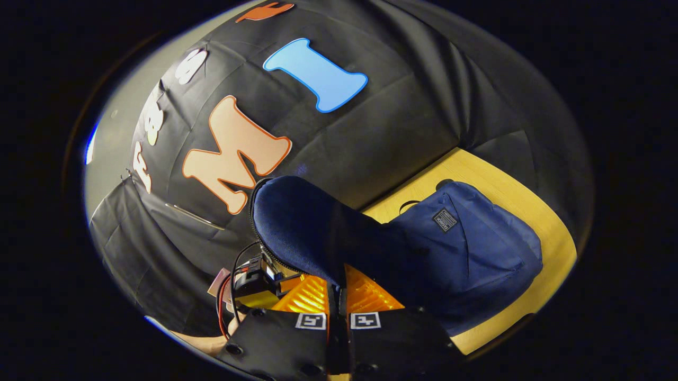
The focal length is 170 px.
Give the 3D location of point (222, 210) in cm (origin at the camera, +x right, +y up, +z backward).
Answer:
(-47.4, -7.0, -58.4)

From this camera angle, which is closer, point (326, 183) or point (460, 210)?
point (460, 210)

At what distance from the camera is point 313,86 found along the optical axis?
0.347 metres

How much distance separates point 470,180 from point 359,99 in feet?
1.183

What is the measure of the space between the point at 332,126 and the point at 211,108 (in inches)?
16.07

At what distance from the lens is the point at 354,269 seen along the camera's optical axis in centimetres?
12.3

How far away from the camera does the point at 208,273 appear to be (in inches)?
33.08

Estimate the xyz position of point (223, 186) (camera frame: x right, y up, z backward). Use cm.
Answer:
(-40.2, 3.5, -50.0)

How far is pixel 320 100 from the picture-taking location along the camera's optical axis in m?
0.367

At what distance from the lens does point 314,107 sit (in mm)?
378

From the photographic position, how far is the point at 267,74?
0.326m

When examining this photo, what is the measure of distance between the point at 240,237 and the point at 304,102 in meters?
0.756

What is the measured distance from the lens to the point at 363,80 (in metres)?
0.334

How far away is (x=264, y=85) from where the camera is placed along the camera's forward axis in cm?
34.3

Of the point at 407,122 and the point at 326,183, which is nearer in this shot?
the point at 407,122

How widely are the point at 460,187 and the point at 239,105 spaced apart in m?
0.603

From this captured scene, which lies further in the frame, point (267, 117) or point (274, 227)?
point (267, 117)
